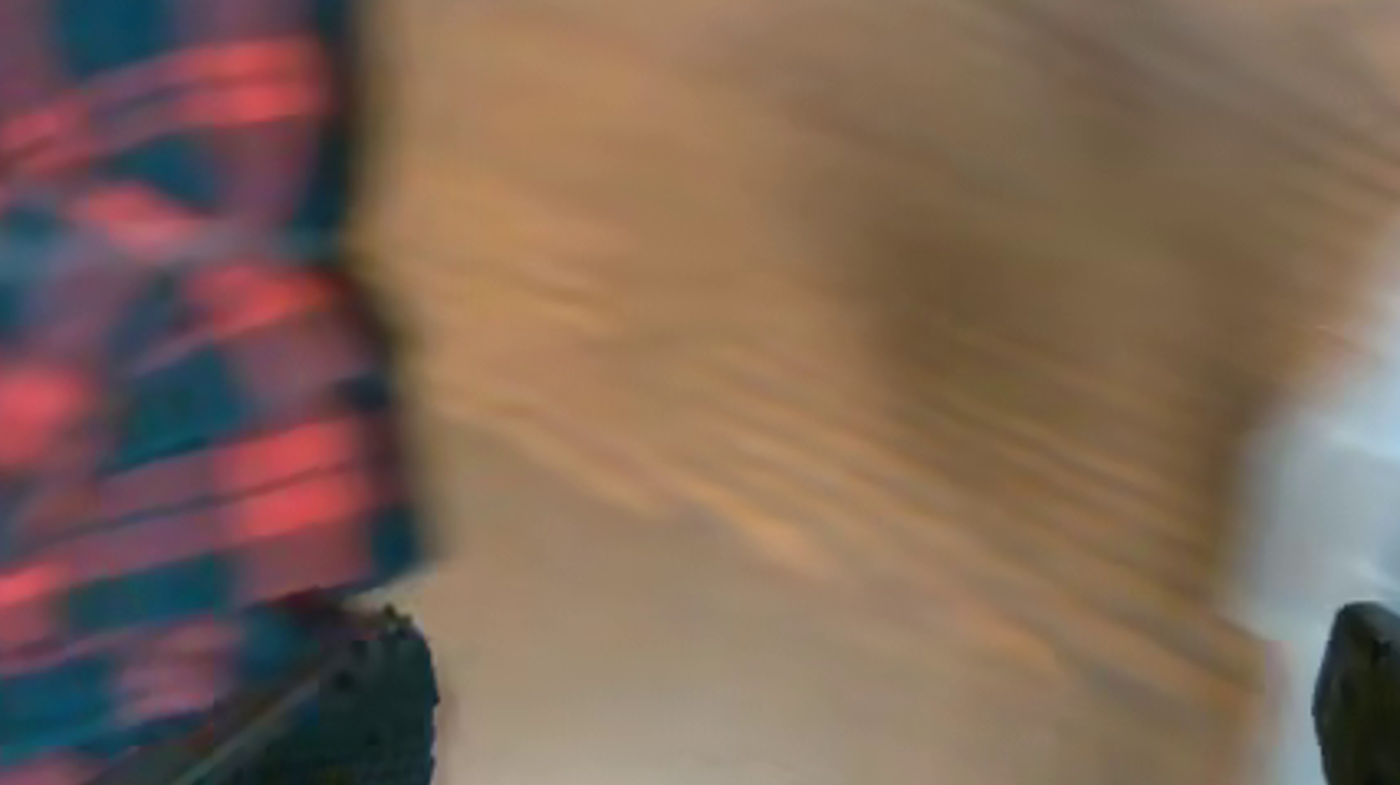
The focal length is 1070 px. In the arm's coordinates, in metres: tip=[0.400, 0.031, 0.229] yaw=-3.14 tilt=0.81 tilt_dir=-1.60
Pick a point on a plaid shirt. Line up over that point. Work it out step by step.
Plaid shirt: pixel (96, 451)
Spot straight below the gripper: (814, 672)
Error right in the picture ≈ -0.220 m
Error up in the picture ≈ 0.059 m
Picture right, in the arm's axes = (cos(yaw), sin(yaw)) = (cos(-3.14), sin(-3.14)) = (-1.000, -0.002)
Picture up, in the arm's axes = (-sin(yaw), cos(yaw)) = (0.002, -1.000)
Move = error right · picture right + error up · picture up = -0.220 · (-1.000, -0.002) + 0.059 · (0.002, -1.000) = (0.220, -0.059) m
Target = tip + move = (0.400, 0.031) + (0.220, -0.059) = (0.620, -0.028) m
Distance to move = √(0.220² + (-0.059)²) = 0.228 m
Lined up before moving (within 0.02 m)? 0.228 ≥ 0.02, so no
